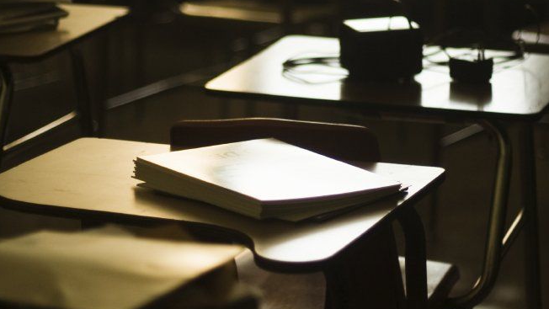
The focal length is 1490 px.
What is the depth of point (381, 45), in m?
2.62
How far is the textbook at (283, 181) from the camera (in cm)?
177.1
